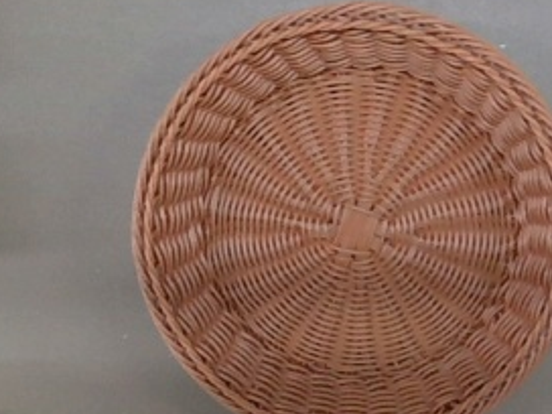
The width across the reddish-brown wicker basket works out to 29 centimetres.
